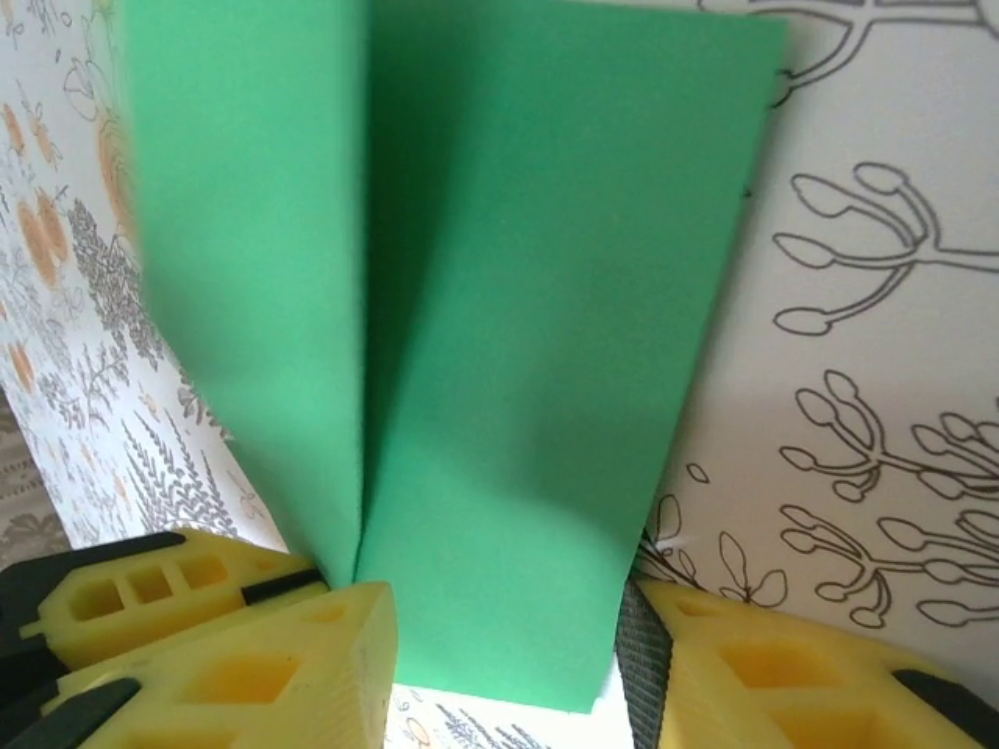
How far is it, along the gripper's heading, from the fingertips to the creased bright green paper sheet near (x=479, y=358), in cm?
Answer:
1.7 cm
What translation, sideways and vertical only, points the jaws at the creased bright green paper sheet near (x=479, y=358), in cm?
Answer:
0.5 cm to the left, 3.4 cm up
